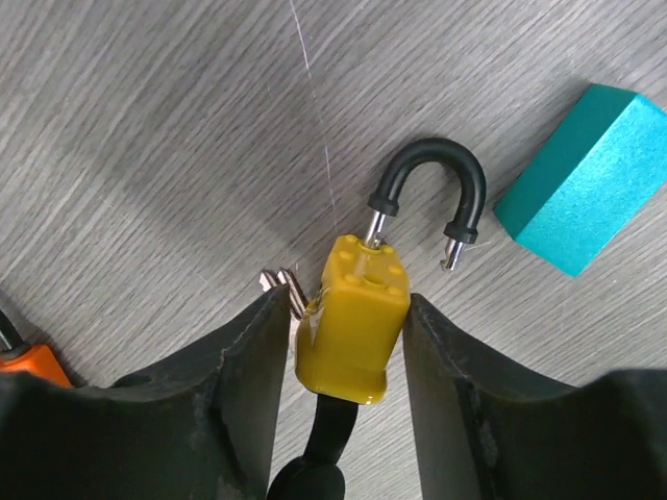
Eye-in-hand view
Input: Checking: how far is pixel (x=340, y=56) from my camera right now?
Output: About 0.138 m
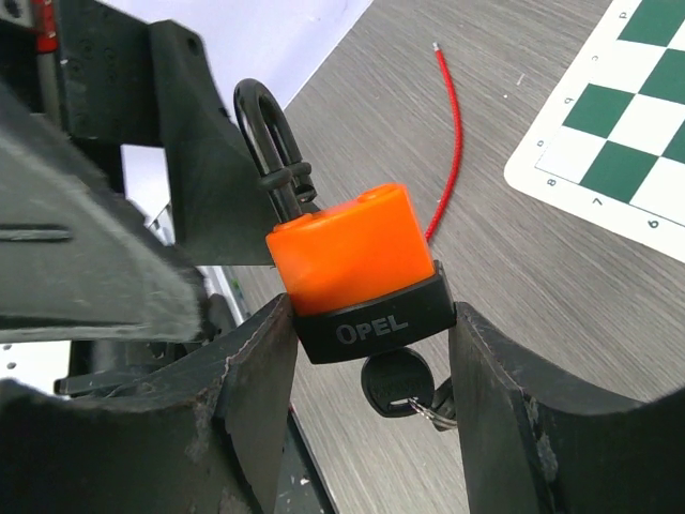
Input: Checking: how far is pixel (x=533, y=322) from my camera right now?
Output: About 0.301 m
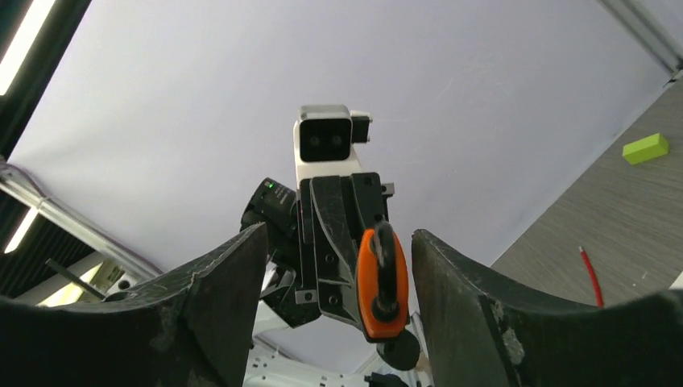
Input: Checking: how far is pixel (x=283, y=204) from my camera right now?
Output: About 0.341 m
